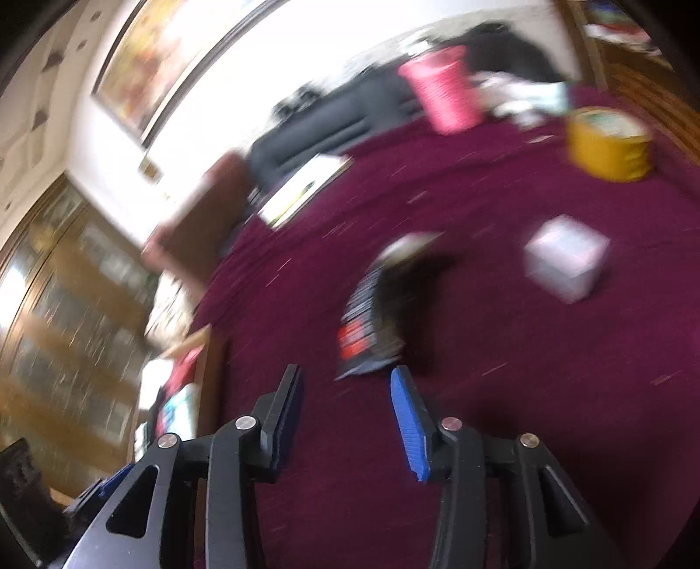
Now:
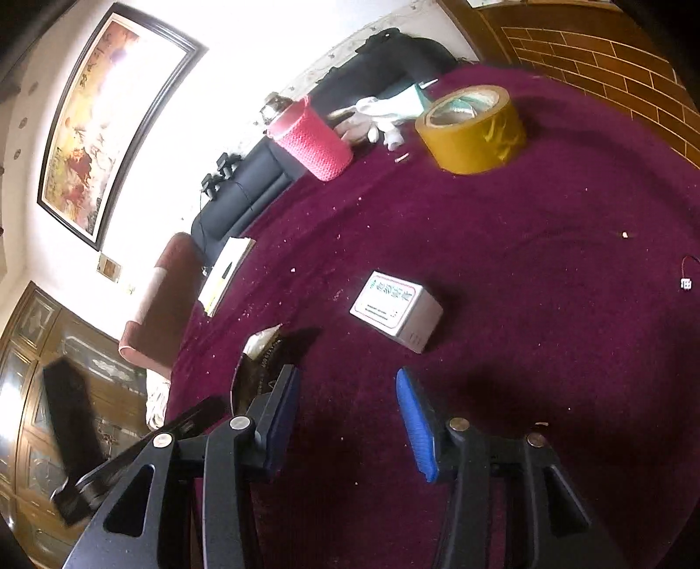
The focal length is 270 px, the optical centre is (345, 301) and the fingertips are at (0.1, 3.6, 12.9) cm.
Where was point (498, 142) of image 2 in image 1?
[633, 165]
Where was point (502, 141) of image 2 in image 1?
[636, 165]
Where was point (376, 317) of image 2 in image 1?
[559, 255]
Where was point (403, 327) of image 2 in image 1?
[584, 271]
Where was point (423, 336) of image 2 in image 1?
[584, 288]
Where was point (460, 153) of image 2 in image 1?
[603, 158]
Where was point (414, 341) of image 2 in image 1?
[578, 289]
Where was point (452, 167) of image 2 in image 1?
[589, 167]
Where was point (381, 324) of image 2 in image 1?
[562, 264]
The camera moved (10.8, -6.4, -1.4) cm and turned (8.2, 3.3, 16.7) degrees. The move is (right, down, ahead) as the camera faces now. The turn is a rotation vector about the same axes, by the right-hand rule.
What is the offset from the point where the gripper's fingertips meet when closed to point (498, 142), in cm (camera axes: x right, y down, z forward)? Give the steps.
In image 1: (633, 165)
Lens distortion: too large to triangulate
Depth by eye: about 17.8 cm
Right of the camera: about 13.5 cm
Down from the camera: about -14.0 cm
From the fingertips = (right, down, depth) - fingertips = (13.5, -14.0, 17.8) - (0.1, 3.6, 12.9) = (13.4, -17.6, 4.9) cm
Between the fingers? no
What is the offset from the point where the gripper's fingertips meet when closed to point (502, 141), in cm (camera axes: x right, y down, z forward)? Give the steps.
In image 1: (636, 165)
Lens distortion: too large to triangulate
Depth by eye: about 17.7 cm
Right of the camera: about 14.0 cm
Down from the camera: about -14.3 cm
From the fingertips = (right, down, depth) - fingertips = (14.0, -14.3, 17.7) - (0.1, 3.6, 12.9) = (13.9, -17.9, 4.8) cm
Between the fingers? no
